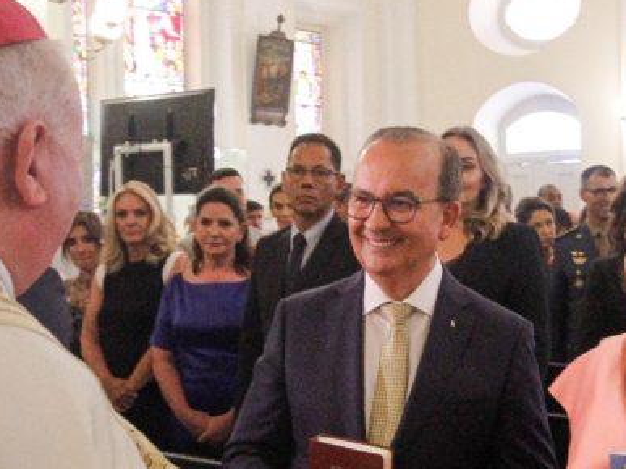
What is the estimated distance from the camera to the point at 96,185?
1191 centimetres

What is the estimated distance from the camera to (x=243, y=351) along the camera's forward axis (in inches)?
149

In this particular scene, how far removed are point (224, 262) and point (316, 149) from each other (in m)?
0.84

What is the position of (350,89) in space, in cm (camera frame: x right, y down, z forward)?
(57, -218, 1719)

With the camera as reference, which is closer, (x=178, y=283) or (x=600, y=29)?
(x=178, y=283)

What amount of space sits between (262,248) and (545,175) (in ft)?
44.7

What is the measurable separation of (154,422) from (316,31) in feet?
41.9

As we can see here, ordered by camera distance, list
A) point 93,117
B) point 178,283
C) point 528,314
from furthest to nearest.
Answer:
point 93,117, point 178,283, point 528,314

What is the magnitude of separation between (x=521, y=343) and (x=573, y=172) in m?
14.9

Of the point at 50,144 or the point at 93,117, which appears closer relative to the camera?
the point at 50,144

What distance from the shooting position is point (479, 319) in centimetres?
243

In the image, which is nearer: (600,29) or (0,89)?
(0,89)

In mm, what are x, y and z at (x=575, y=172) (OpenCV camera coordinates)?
(3947, -940, 16908)

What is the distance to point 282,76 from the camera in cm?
1498

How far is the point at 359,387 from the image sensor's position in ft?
7.85

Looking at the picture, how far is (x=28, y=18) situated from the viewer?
1.51 m

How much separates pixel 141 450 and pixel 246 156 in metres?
13.3

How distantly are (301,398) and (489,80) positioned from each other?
1504cm

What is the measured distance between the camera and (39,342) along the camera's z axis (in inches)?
49.6

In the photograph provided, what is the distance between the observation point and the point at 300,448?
2452 millimetres

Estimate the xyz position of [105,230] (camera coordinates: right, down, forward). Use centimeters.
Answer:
(-96, -2, 535)

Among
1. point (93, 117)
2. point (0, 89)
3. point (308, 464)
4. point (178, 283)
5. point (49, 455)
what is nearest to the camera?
point (49, 455)

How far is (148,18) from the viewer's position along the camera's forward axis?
14.5 meters
